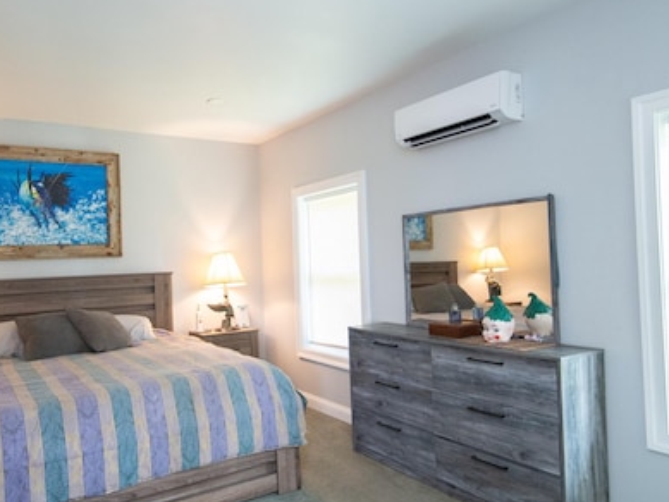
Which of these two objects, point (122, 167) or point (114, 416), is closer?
point (114, 416)

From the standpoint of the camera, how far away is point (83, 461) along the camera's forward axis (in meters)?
2.22

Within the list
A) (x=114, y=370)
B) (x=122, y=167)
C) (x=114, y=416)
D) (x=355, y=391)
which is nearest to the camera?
(x=114, y=416)

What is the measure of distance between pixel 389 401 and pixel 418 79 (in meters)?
2.11

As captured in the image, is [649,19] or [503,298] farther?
[503,298]

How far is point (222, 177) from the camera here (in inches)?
200

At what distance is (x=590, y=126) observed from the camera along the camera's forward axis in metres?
2.71

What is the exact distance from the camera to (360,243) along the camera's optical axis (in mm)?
4125

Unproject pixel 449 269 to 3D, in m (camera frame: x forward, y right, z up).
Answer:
(3.40, 0.70, -0.12)

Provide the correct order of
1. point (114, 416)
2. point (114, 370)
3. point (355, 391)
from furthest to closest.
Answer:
point (355, 391)
point (114, 370)
point (114, 416)

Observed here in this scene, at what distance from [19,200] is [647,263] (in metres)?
4.22

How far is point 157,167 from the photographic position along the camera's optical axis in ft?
15.4

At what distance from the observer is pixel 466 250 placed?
329 cm

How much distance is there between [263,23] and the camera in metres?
2.70

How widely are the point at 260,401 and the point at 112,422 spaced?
82cm

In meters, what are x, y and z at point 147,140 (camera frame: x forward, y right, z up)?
(4.64, -1.75, 1.03)

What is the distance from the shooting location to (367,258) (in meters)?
4.06

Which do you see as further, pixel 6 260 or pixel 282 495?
pixel 6 260

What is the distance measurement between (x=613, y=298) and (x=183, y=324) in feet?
11.5

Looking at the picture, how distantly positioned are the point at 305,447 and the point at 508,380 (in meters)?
1.62

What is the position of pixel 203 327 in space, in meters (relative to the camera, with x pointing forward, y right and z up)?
(4.87, -1.28, -0.74)

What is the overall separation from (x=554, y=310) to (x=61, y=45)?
3.01 metres

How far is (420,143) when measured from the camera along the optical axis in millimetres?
3457
